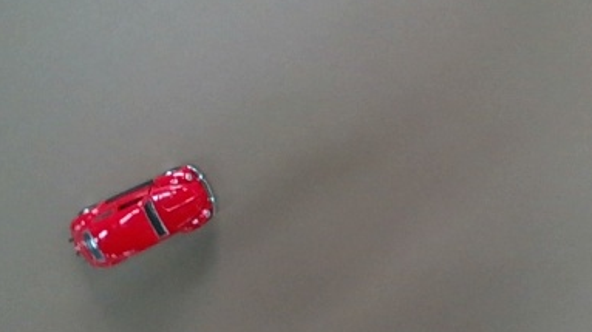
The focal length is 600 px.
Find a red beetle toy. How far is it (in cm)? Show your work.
Location: (172, 204)
Opposite edges: (76, 248), (208, 188)
Size in pixels = √((208 - 76)² + (248 - 188)²) = 145 px
True size ≈ 10.2 cm
Distance from the camera = focal length · true size / size in pixels = 600 · 10.2 / 145 = 42.2 cm
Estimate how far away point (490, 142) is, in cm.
48.7
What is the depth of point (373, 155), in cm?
48.2
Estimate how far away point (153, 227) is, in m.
0.423
